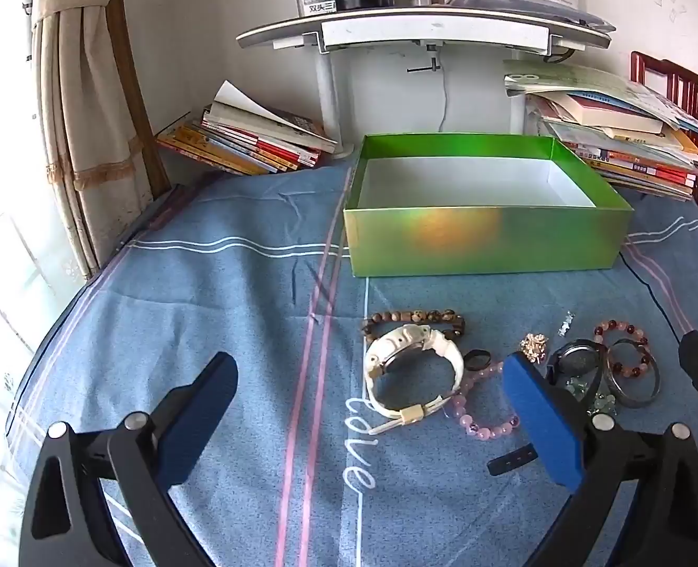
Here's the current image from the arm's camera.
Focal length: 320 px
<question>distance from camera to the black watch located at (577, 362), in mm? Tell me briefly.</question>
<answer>176 millimeters or so.</answer>
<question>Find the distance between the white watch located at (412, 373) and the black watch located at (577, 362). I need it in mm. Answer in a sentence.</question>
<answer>It comes to 119 millimeters.</answer>
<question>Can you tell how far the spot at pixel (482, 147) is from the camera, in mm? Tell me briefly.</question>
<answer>377 millimeters.</answer>
